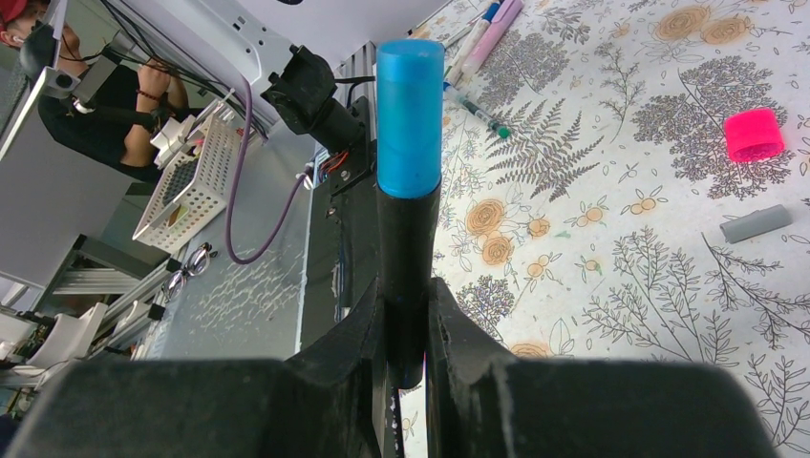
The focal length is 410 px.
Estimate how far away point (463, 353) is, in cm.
7.9
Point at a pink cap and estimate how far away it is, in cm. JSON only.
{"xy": [755, 142], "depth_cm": 25.2}
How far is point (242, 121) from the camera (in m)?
1.006
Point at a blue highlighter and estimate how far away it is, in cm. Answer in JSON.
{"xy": [409, 57], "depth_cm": 8.3}
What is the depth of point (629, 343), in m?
0.252
